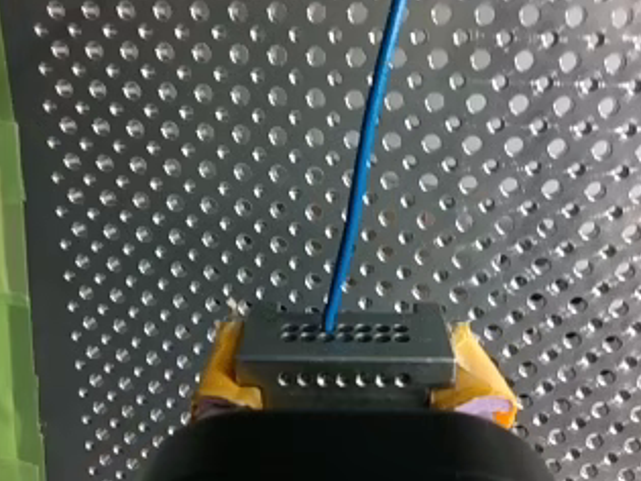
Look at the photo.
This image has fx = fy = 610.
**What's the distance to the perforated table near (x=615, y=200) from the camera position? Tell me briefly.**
It's about 29.7 centimeters away.

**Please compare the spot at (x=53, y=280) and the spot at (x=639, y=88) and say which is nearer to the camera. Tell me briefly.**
The spot at (x=639, y=88) is closer.

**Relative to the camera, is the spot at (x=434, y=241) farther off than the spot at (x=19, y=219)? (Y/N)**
N.

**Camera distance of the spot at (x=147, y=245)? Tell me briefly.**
I'd say 35.8 centimeters.

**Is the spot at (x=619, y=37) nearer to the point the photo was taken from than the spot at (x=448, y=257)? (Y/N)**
Y.

